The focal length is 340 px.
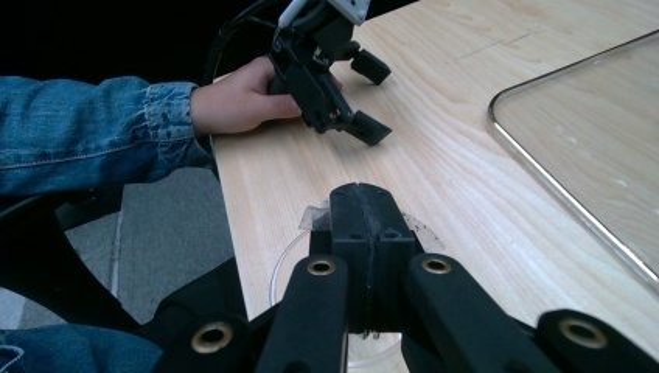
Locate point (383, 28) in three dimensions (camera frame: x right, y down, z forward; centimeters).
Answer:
(7.3, -21.1, 44.7)

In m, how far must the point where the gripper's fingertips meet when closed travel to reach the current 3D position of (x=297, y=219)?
0.180

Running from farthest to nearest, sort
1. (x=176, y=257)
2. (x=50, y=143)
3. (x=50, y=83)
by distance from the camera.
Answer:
(x=176, y=257) → (x=50, y=83) → (x=50, y=143)

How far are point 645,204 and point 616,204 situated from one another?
17mm

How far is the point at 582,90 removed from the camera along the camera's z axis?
1.027ft

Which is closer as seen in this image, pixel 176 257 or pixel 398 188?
pixel 398 188

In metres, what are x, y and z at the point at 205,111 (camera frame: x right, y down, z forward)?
(-0.115, -0.072, 0.317)

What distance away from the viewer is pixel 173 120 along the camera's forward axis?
31.4cm

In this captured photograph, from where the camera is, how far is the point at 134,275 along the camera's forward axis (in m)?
1.080

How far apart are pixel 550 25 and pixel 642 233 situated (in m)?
0.269

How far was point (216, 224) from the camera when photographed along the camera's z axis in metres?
1.139

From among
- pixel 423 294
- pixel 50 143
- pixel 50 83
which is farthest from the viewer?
pixel 50 83

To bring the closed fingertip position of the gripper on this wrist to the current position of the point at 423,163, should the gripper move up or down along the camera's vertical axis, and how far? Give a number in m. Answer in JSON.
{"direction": "up", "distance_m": 0.029}

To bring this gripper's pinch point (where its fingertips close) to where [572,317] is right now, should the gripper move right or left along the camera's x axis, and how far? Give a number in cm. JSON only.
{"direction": "right", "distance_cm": 3.3}

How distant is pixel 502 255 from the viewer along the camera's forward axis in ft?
0.774

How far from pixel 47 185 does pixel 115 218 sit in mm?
1080

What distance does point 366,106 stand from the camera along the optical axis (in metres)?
0.361

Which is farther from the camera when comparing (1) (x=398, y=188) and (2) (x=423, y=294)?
(1) (x=398, y=188)

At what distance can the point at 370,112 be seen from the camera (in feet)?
1.161

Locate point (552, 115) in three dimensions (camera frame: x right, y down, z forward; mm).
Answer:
(203, -65, 302)

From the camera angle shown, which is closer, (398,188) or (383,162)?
(398,188)

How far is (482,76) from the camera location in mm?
352

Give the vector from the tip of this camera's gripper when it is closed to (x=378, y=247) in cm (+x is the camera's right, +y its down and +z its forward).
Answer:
(0.3, 0.6, -3.2)

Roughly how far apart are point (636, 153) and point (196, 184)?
1250mm

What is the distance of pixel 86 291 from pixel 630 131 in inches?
23.73

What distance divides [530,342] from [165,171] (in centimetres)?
35.7

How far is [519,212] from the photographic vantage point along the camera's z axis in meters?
0.253
